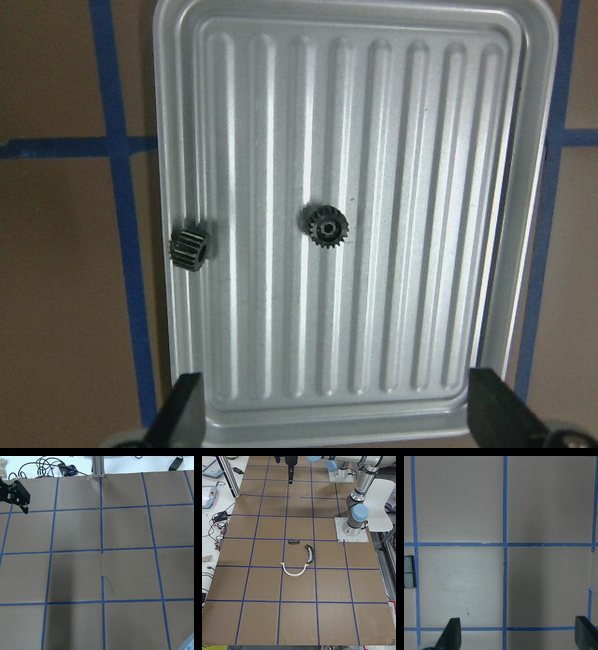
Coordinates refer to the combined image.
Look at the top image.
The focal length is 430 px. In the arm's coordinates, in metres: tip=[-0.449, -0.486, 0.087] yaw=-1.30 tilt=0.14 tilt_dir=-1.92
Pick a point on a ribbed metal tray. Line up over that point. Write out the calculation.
Ribbed metal tray: pixel (420, 186)
Going straight down, the gripper lands at: (302, 292)
Error right in the picture ≈ 0.068 m
Error up in the picture ≈ 0.060 m
Picture right, in the arm's axes = (cos(yaw), sin(yaw)) = (cos(-1.30), sin(-1.30)) = (0.267, -0.964)
Picture up, in the arm's axes = (-sin(yaw), cos(yaw)) = (0.964, 0.267)
Move = error right × picture right + error up × picture up = 0.068 × (0.267, -0.964) + 0.060 × (0.964, 0.267) = (0.076, -0.050) m
Target = tip + move = (-0.449, -0.486) + (0.076, -0.050) = (-0.373, -0.536) m
Distance to move = √(0.076² + (-0.050)²) = 0.091 m
Already lined up (within 0.02 m)? 0.091 ≥ 0.02, so no
